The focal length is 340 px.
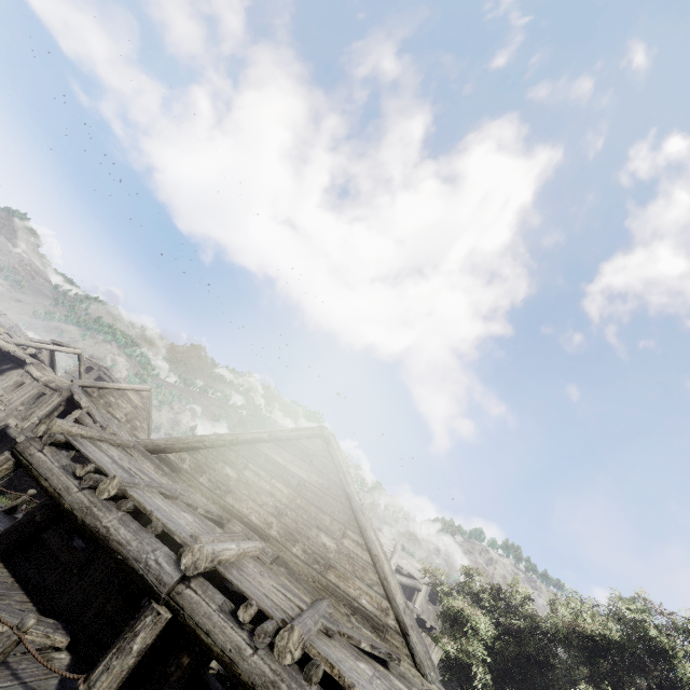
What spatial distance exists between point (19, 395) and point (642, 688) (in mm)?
31696

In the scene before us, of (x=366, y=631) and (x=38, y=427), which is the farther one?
(x=38, y=427)

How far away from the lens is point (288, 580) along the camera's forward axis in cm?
708

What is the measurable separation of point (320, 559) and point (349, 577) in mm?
713

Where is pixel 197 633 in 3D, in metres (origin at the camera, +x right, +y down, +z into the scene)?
(-2.10, 4.12, 4.93)

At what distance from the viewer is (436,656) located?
35.0 ft

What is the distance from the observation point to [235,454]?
912cm

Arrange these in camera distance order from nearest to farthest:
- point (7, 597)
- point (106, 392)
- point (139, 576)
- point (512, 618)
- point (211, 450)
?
point (139, 576) → point (7, 597) → point (211, 450) → point (512, 618) → point (106, 392)

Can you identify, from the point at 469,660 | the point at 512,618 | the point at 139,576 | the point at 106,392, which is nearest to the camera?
the point at 139,576

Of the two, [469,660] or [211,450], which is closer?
[211,450]

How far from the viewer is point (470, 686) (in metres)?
15.0

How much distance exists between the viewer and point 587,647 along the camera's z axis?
45.6ft

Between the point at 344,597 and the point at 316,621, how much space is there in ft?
5.32

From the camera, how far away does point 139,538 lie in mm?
5637

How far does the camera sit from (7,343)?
22219 millimetres

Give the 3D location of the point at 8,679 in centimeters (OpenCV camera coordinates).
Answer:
(-475, 472, 486)

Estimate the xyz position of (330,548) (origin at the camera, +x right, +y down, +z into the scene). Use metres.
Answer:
(-0.32, 4.47, 7.59)

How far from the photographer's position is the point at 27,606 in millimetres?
6523

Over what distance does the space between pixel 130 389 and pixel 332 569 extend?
72.1 feet

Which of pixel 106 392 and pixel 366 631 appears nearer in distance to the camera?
pixel 366 631

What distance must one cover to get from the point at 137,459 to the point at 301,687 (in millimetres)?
6238

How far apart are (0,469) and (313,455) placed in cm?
621

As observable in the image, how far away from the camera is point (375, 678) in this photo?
5.37 m
